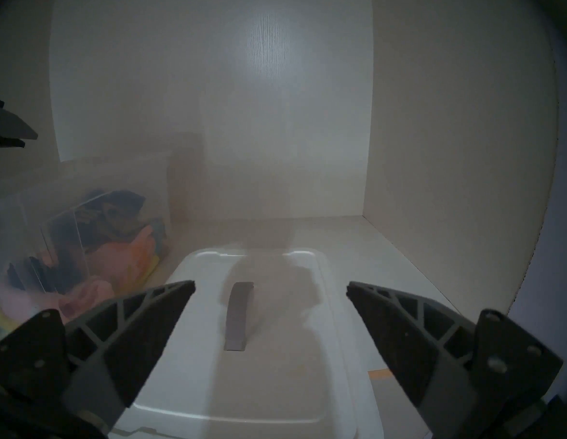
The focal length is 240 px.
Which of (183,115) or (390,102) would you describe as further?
(183,115)

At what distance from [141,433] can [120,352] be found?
21.5cm

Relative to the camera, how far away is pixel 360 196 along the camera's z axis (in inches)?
28.40

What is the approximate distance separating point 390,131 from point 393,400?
52.8cm

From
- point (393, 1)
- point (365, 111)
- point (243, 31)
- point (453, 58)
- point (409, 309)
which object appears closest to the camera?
point (409, 309)

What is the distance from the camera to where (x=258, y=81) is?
0.585 meters

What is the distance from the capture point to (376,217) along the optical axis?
64.5 centimetres

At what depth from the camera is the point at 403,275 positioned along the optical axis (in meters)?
0.440

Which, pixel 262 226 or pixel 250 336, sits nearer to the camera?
pixel 250 336

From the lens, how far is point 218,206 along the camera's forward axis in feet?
2.328

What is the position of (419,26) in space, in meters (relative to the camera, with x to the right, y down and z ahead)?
(0.256, -0.360, 0.364)

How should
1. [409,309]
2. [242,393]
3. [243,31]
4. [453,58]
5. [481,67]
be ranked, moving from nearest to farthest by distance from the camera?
[409,309], [242,393], [481,67], [453,58], [243,31]

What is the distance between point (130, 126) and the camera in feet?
1.981

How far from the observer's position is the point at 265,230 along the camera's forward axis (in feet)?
2.107

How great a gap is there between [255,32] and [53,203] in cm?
59.1

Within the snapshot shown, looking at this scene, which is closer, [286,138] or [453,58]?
[453,58]

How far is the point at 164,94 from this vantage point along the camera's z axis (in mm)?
579

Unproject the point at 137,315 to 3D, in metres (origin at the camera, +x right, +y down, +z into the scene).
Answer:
(-0.046, 0.031, 0.068)

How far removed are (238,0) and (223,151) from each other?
1.293ft

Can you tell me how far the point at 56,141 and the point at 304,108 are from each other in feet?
2.522

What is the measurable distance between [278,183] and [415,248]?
398mm

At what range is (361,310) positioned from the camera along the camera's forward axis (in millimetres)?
98

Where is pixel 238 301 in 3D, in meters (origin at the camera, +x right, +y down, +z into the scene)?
(-0.061, 0.114, 0.317)
